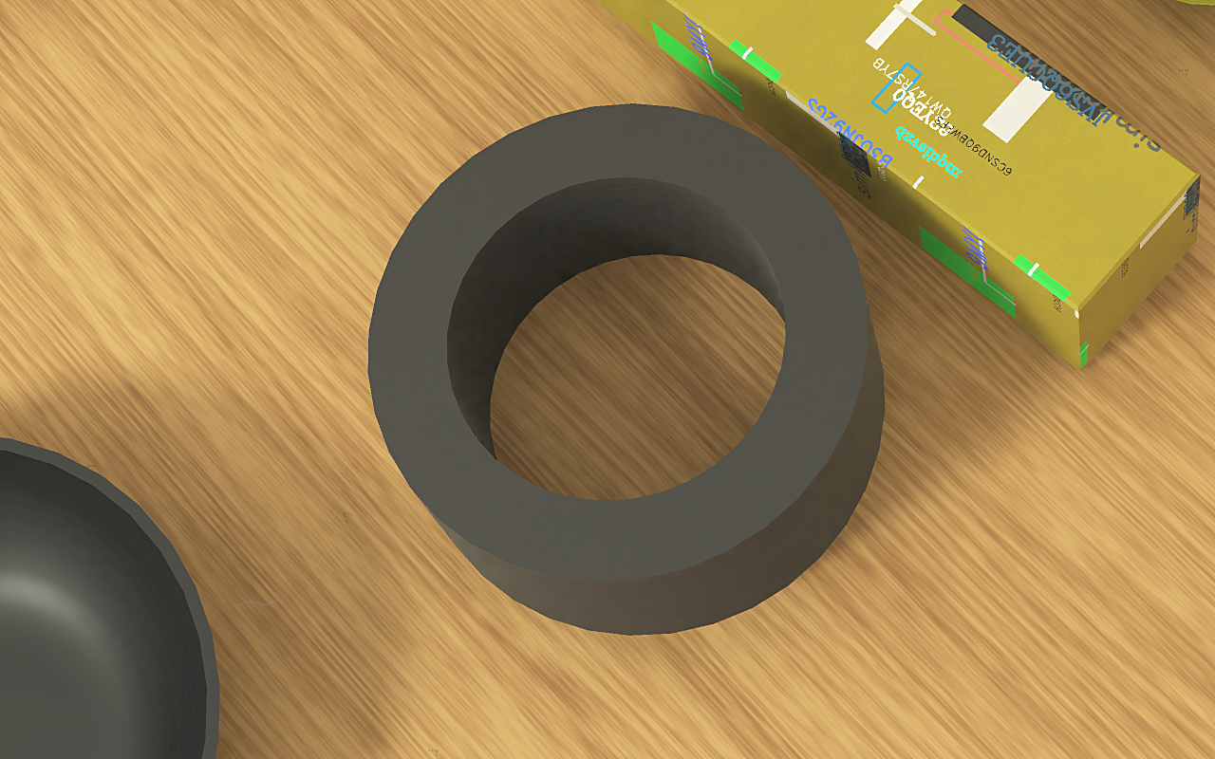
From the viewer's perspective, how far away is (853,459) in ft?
2.166

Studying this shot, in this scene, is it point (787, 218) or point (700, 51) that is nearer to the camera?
point (787, 218)

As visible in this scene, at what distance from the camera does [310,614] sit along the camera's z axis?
0.697 metres

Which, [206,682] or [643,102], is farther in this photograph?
[643,102]

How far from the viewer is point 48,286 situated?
736 millimetres

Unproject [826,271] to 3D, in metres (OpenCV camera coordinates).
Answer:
(0.048, -0.024, 0.652)

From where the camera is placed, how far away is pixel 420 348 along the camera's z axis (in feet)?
2.173

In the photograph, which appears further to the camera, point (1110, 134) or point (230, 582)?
point (230, 582)

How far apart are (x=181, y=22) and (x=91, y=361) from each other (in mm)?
93

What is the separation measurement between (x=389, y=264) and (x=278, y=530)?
0.253 ft

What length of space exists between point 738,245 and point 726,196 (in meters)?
0.021

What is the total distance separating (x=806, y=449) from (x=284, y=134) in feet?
0.578

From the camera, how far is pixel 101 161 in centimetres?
74.5

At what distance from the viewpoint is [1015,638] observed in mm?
668

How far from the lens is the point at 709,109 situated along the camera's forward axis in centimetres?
72.3

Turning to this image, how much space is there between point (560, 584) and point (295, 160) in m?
0.150

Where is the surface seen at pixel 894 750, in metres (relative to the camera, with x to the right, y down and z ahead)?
(0.064, 0.083, 0.664)

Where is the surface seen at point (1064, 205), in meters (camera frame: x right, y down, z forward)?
(0.101, -0.038, 0.655)

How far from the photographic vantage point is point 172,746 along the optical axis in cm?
67.7

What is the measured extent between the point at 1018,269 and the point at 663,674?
0.403 ft

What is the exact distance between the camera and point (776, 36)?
0.680m
